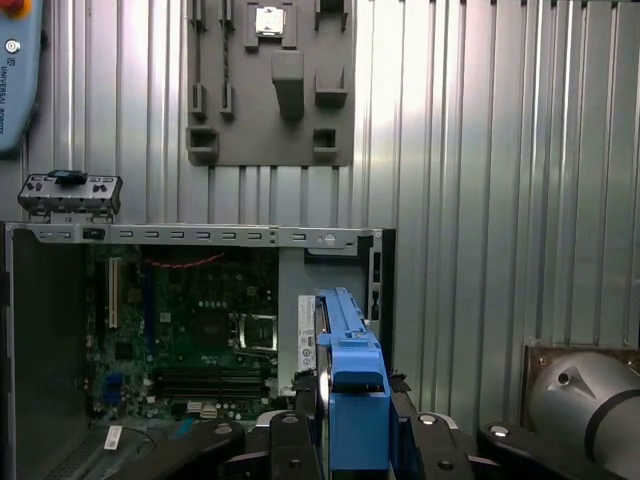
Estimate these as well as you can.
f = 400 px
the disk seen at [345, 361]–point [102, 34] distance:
21.5 inches
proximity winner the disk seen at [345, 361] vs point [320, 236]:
the disk seen at [345, 361]
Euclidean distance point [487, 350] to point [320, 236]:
12.7 inches
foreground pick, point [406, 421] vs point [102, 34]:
point [406, 421]
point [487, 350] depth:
20.5 inches
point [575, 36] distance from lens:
20.0 inches
